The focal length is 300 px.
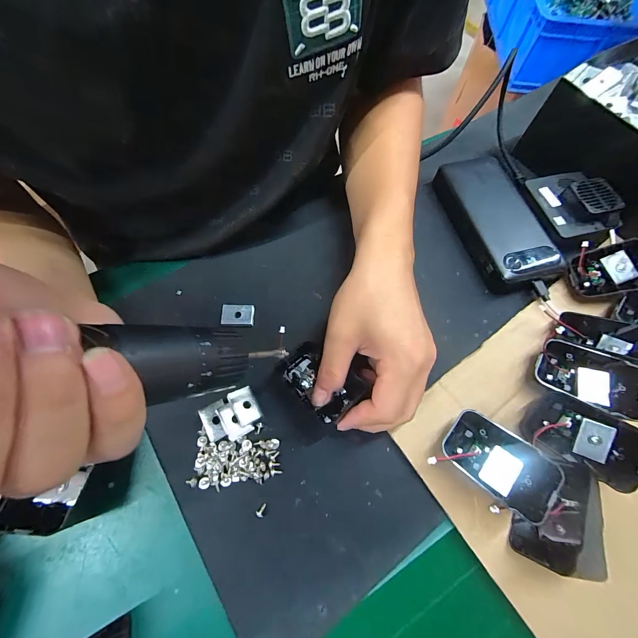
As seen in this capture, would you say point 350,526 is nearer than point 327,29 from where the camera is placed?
No

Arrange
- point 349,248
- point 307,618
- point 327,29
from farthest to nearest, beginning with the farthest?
point 349,248, point 307,618, point 327,29

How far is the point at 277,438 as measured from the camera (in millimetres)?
234

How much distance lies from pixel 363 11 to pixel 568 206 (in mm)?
273

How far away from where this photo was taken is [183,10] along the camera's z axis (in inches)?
5.64

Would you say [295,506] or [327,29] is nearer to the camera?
[327,29]

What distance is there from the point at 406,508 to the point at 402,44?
13.81 inches

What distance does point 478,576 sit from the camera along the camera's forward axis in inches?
8.23

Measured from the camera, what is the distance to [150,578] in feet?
0.668

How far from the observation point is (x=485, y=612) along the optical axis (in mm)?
204

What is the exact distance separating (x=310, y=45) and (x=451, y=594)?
1.213 feet

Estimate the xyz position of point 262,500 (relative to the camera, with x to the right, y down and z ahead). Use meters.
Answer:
(-0.041, 0.133, 0.218)

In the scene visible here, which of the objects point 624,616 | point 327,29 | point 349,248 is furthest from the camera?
point 624,616

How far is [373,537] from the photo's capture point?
0.693 ft

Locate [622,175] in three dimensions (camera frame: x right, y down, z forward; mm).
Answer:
(330, -155, 323)

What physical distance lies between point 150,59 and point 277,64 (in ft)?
0.225

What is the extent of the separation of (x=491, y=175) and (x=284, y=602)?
1.393 feet

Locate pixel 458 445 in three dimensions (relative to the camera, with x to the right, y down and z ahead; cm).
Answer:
(10.6, 9.6, 22.6)

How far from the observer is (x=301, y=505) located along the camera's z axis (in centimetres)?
21.7

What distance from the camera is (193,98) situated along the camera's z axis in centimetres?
17.9

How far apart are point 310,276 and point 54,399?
239mm

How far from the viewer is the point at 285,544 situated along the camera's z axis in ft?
0.677

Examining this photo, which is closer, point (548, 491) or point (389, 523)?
point (548, 491)
